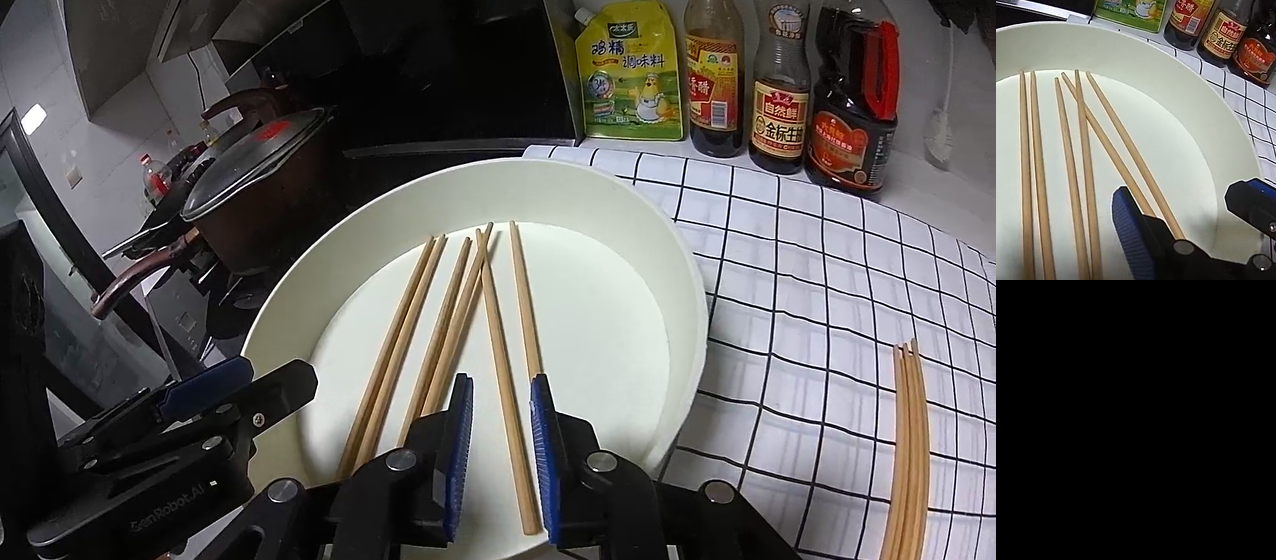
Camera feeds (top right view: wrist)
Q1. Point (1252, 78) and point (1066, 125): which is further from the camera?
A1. Point (1252, 78)

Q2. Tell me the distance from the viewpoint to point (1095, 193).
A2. 22.8 centimetres

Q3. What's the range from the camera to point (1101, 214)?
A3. 21.8 centimetres

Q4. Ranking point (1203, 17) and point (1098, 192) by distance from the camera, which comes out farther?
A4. Point (1203, 17)

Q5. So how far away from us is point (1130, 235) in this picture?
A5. 10.3 centimetres

